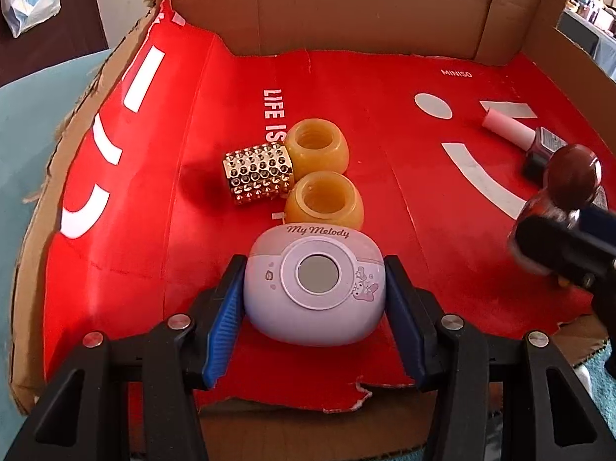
### the gold studded cylinder seen at (x=257, y=172), width
1.2 inches

